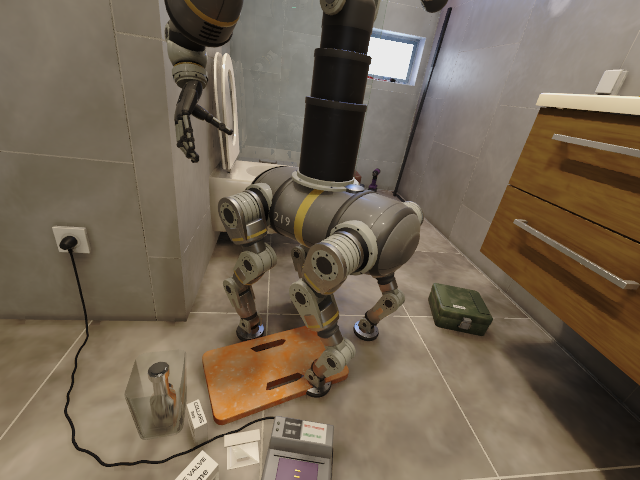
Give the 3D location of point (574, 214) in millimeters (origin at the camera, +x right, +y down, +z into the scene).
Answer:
(659, -66, 780)

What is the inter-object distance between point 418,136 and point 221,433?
2550 mm

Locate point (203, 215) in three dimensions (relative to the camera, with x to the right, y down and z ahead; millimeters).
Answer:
(-492, -103, 1271)

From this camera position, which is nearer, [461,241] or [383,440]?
[383,440]

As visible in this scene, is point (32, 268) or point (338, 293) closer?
point (32, 268)

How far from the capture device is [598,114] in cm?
73.3

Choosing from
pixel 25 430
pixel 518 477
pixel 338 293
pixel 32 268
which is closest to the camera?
pixel 25 430

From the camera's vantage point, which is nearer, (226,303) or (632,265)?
(632,265)

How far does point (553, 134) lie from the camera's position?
2.781ft

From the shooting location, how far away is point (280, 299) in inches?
50.40

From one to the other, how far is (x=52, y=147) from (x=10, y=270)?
1.453 feet

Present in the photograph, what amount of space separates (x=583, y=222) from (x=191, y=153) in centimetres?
93.3

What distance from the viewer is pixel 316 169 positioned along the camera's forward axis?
797mm

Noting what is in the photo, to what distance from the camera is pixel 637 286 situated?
0.63 meters

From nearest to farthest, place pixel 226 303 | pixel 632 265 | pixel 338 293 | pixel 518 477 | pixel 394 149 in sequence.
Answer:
pixel 632 265 < pixel 518 477 < pixel 226 303 < pixel 338 293 < pixel 394 149

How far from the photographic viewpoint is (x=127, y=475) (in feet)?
2.20

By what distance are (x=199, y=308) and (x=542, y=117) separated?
1315 millimetres

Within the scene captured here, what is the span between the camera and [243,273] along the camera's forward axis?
2.943 ft

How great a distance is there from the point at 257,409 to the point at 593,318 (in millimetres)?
874

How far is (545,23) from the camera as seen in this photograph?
142.0 cm

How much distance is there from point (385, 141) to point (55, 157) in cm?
247.2

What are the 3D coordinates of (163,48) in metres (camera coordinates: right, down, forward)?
(-0.375, -0.459, 0.722)

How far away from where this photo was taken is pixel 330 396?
90.7cm
